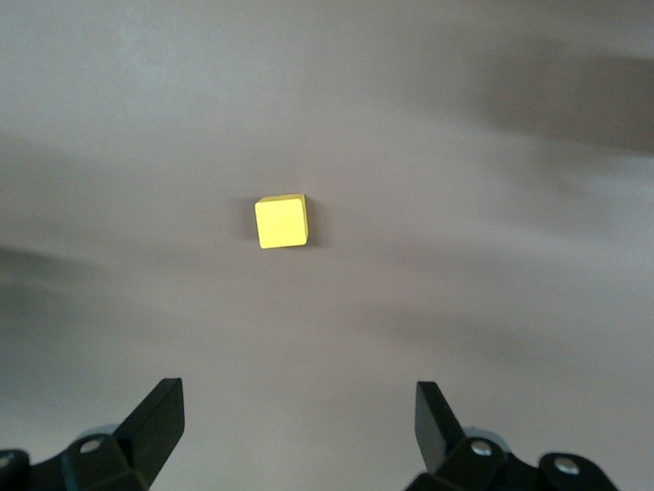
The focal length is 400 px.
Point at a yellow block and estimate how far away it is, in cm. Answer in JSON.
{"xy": [282, 225], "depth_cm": 41.7}
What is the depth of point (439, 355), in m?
0.502
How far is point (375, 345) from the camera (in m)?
0.501
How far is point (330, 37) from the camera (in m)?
0.417
